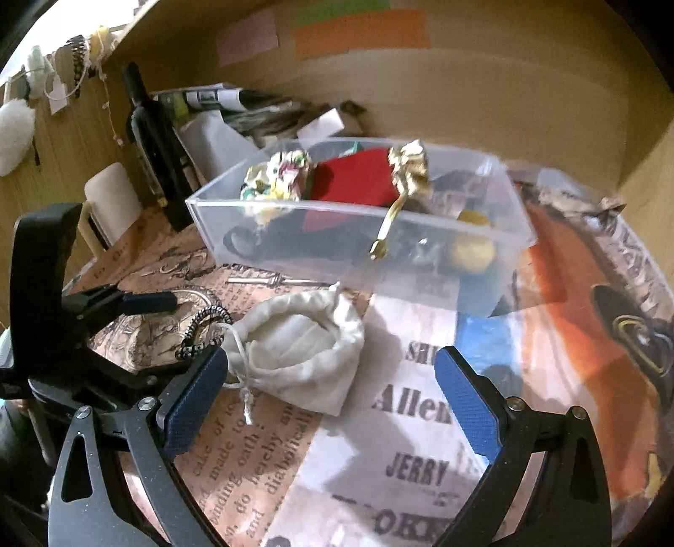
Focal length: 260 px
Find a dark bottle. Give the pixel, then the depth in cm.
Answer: (x=156, y=147), 26.5 cm
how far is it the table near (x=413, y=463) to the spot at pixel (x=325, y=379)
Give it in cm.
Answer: 6.4
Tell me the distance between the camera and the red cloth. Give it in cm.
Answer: 17.4
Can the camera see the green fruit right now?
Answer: no
